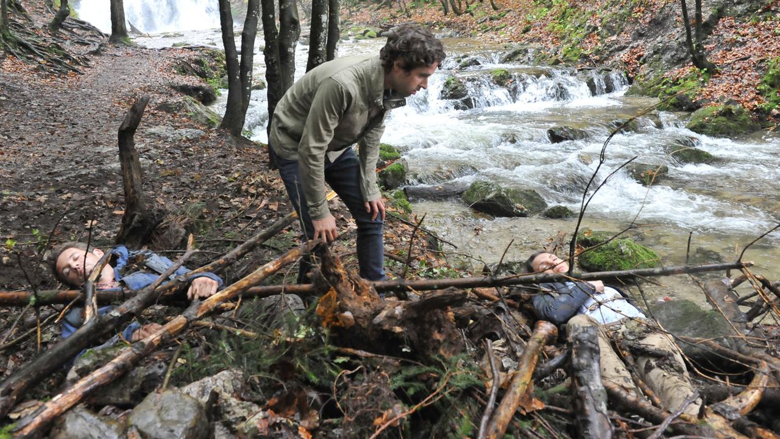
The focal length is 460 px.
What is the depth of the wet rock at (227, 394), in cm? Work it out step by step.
Endpoints: (210, 376), (236, 428)
Actual size ≈ 26.7 cm
Size in the image = √((236 - 210)² + (428 - 376)²) = 58 px
Distance from the camera = focal length × actual size / size in the image = 460 × 26.7 / 58 = 211.8 cm
